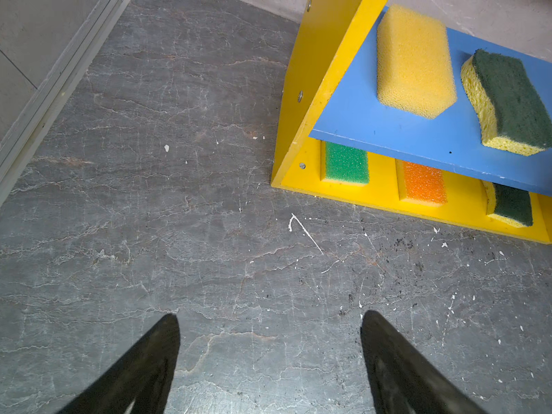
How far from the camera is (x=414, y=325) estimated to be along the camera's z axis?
334 mm

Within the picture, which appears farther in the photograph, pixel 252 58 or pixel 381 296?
pixel 252 58

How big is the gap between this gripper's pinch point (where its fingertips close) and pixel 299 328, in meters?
0.23

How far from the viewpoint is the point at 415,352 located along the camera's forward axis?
73 millimetres

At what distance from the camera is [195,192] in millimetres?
319

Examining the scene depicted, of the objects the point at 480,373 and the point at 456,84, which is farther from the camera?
the point at 480,373

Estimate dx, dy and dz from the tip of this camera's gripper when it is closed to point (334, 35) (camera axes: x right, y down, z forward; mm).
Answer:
(41, -154, 54)

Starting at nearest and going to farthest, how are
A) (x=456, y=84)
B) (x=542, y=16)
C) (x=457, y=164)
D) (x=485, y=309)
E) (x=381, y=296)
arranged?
(x=457, y=164), (x=456, y=84), (x=381, y=296), (x=485, y=309), (x=542, y=16)

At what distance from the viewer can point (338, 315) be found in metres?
0.32

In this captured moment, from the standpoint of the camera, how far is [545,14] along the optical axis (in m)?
0.40

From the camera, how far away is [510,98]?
25.0cm

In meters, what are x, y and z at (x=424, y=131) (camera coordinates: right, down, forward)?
(0.155, -0.074, 0.241)

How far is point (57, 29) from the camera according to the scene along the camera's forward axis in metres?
0.36

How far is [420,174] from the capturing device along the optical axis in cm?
36.9

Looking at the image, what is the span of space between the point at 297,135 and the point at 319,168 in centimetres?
14.3

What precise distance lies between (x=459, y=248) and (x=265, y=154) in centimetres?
34.5

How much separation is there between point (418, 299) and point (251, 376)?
25.2cm

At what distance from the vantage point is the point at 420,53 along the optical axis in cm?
23.3

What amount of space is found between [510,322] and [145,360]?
510 mm

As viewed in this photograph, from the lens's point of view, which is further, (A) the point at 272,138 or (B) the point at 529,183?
(A) the point at 272,138

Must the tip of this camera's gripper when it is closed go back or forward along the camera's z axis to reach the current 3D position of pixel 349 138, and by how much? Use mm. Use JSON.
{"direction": "forward", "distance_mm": 123}

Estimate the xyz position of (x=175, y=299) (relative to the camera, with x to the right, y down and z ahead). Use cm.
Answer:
(-12.1, 10.3, 28.0)

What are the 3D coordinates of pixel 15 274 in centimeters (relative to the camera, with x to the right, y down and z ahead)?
(-28.9, 7.0, 25.4)

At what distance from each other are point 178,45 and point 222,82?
0.10m

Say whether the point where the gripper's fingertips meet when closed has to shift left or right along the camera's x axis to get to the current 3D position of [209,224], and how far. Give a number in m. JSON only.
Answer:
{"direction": "left", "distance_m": 0.088}

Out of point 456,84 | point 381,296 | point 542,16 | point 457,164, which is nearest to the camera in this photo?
point 457,164

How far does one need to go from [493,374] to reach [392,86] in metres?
0.40
